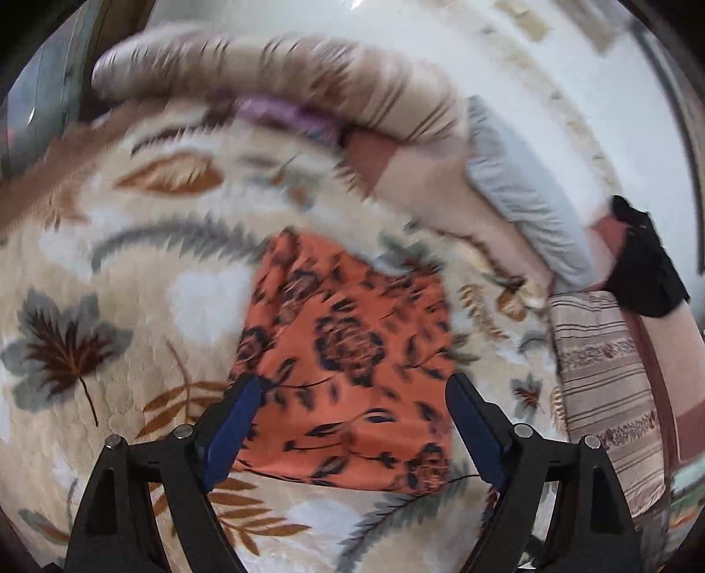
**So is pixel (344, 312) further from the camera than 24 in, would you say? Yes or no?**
no

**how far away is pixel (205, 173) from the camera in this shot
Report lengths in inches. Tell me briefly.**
Roughly 12.1 in.

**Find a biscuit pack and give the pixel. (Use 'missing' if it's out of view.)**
missing

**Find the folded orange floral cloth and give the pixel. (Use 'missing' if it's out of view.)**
(353, 353)

